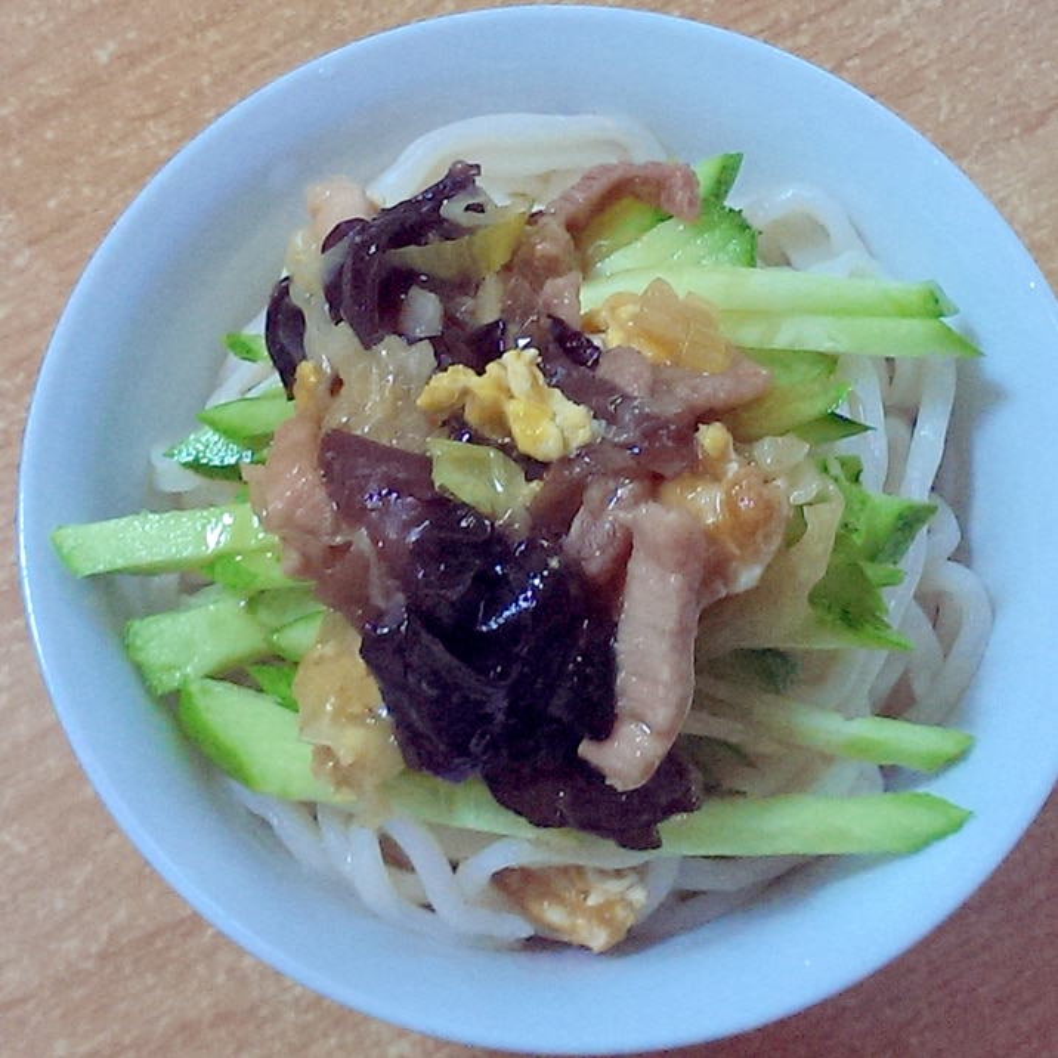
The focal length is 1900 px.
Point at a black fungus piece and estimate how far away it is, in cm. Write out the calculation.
Position in the image: (491, 652)
Opposite edges: (331, 430), (636, 847)
Apparent size = √((636 - 331)² + (847 - 430)²) = 517 px
True size ≈ 7.5 cm
Depth = focal length × true size / apparent size = 1900 × 7.5 / 517 = 27.6 cm
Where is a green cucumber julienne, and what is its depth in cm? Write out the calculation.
Position in the image: (467, 804)
Opposite edges: (183, 727), (958, 828)
Apparent size = √((958 - 183)² + (828 - 727)²) = 782 px
True size ≈ 12.3 cm
Depth = focal length × true size / apparent size = 1900 × 12.3 / 782 = 29.9 cm
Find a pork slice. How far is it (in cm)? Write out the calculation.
Position in the image: (652, 646)
Opposite edges: (628, 788), (673, 507)
Apparent size = √((673 - 628)² + (788 - 507)²) = 285 px
True size ≈ 4.1 cm
Depth = focal length × true size / apparent size = 1900 × 4.1 / 285 = 27.3 cm
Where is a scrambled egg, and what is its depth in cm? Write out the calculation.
Position in the image: (345, 712)
Opposite edges: (324, 618), (365, 797)
Apparent size = √((365 - 324)² + (797 - 618)²) = 184 px
True size ≈ 2.8 cm
Depth = focal length × true size / apparent size = 1900 × 2.8 / 184 = 28.9 cm
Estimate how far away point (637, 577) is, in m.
0.275
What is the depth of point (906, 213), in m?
0.329
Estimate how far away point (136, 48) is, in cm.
37.9
